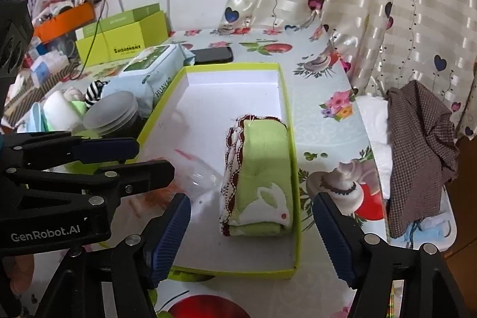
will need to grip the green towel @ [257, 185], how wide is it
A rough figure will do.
About 5 centimetres.

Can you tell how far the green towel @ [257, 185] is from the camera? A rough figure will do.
Depth: 15 centimetres.

